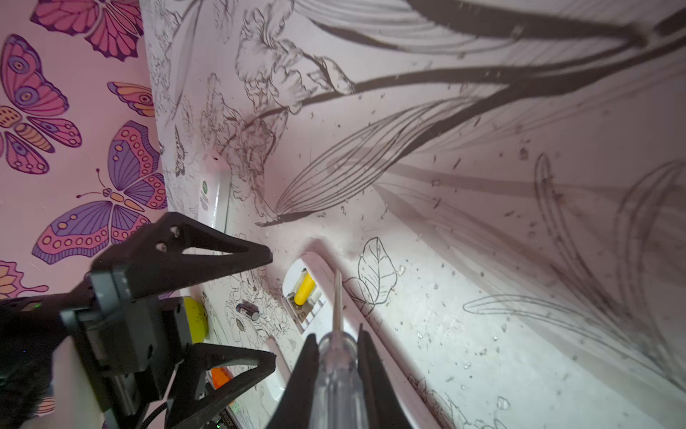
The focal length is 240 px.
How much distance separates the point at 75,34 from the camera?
17.80 inches

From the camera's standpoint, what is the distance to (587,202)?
8.5 centimetres

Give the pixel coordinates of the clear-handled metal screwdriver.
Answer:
[335, 379]

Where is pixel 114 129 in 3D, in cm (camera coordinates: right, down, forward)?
(-46.4, -15.5, 50.4)

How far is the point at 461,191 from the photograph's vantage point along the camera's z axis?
113 mm

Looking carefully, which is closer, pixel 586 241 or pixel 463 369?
pixel 586 241

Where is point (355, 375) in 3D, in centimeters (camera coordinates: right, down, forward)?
(0.5, 4.6, 7.1)

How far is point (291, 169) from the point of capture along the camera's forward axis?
201mm

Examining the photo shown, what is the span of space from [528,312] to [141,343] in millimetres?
202

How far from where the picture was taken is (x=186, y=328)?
20.9 cm

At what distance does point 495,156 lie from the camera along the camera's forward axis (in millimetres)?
102

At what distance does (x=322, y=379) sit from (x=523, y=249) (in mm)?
92

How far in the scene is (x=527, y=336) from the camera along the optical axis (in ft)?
0.337

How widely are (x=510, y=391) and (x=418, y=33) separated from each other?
0.533ft

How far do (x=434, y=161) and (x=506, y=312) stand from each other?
2.81 inches

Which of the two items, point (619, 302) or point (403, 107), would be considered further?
point (403, 107)

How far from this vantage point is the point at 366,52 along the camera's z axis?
0.137 metres

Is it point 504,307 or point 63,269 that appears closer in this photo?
point 504,307
